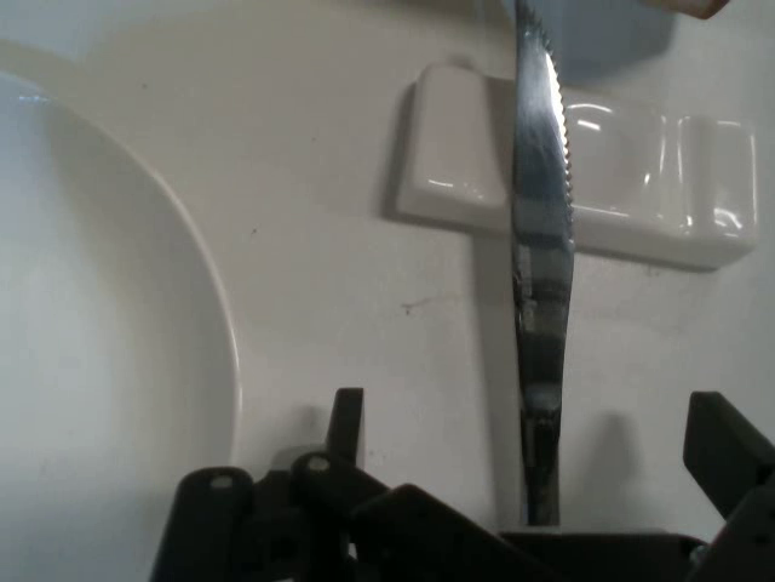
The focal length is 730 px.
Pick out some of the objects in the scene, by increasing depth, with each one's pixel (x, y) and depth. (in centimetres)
1. silver metal knife: [541, 240], 20.3 cm
2. white plate: [118, 360], 20.3 cm

